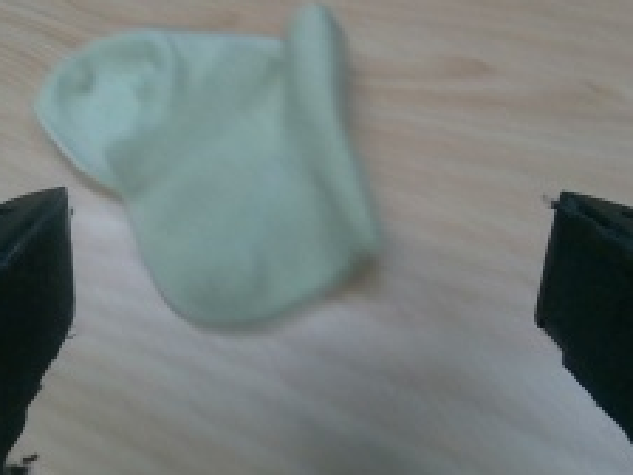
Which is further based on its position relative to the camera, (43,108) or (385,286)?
(43,108)

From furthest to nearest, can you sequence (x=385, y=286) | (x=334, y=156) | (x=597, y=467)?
(x=334, y=156) → (x=385, y=286) → (x=597, y=467)

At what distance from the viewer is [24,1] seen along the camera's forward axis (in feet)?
0.774

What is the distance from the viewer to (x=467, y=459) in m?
0.147

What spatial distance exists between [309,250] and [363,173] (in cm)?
3.1

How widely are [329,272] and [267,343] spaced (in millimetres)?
26

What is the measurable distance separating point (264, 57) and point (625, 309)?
16.1 cm

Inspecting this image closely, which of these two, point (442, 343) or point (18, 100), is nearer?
point (442, 343)

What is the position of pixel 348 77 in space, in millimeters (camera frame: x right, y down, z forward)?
(11, -55, 212)

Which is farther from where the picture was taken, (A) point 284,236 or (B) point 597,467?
(A) point 284,236

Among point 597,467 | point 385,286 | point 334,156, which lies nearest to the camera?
point 597,467

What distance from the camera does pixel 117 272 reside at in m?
0.171

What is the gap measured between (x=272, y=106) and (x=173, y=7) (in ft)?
0.224

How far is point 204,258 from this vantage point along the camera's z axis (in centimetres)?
17.4

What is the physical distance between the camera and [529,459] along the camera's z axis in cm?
14.8

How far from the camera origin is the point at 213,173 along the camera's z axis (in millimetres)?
189

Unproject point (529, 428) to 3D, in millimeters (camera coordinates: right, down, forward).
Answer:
(48, 44, 151)

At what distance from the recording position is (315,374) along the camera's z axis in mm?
157

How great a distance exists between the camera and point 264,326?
0.163m

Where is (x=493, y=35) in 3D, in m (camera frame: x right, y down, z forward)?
(0.061, -0.071, 0.220)

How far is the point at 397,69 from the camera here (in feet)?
0.696

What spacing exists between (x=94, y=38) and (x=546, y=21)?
0.167 meters

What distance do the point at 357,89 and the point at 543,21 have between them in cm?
7.4
